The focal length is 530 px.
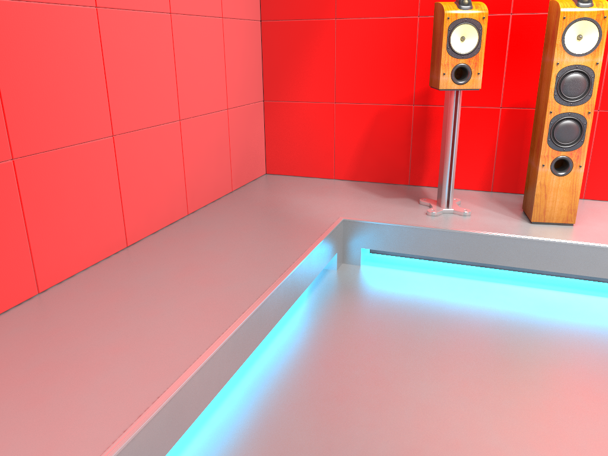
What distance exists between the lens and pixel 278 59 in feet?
11.2

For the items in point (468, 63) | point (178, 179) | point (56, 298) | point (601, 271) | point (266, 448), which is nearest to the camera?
point (266, 448)

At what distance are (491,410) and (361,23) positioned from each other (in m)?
2.34

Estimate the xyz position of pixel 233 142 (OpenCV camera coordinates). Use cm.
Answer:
(-43, -52, 320)

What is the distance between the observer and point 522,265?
248 cm

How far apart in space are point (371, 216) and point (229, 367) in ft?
4.41

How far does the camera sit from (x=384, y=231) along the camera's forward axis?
2668 millimetres

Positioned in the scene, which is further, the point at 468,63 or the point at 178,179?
the point at 178,179

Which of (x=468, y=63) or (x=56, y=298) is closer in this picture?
(x=56, y=298)

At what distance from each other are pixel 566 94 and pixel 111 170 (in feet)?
6.72

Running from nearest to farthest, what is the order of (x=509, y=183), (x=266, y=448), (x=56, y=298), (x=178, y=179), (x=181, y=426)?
(x=181, y=426) → (x=266, y=448) → (x=56, y=298) → (x=178, y=179) → (x=509, y=183)

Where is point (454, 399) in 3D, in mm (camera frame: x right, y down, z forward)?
(494, 564, 1727)

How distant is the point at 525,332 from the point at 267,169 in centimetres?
211

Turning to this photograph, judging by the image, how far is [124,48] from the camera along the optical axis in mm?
2220

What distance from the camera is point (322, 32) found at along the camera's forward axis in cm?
325

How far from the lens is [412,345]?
204 cm

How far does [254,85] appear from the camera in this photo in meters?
3.38

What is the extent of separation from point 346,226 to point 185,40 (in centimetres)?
123

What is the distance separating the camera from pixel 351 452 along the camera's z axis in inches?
59.5

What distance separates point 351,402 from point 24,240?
1.26 metres

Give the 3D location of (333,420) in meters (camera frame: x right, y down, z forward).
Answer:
(0.09, 0.60, 1.64)

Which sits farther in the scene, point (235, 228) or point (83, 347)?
point (235, 228)

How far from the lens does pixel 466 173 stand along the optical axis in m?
3.21
